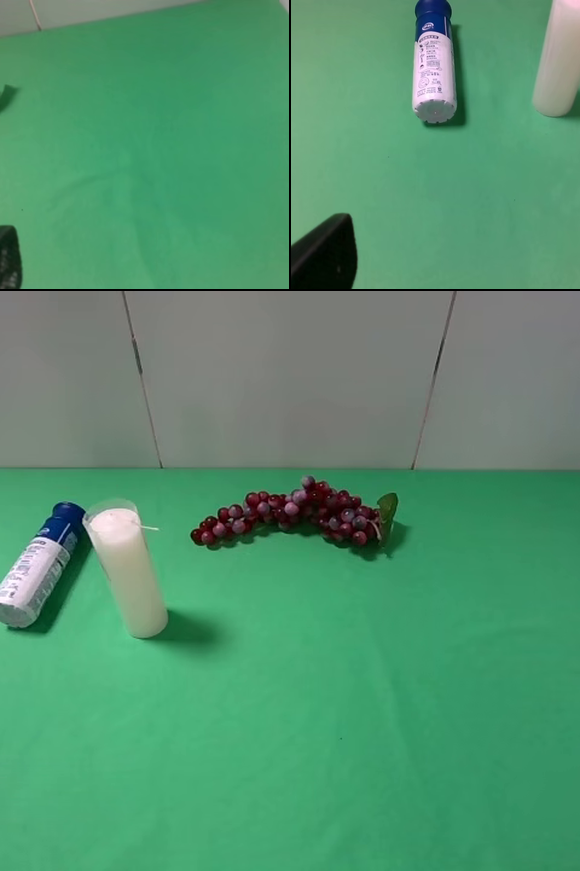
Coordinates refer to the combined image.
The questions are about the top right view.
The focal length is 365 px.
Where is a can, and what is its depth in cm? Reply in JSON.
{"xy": [434, 67], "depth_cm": 40.4}
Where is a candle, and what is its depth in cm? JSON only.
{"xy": [567, 57], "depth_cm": 35.2}
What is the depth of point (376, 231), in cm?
33.2
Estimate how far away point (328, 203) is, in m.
0.353
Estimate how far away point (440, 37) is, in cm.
43.6
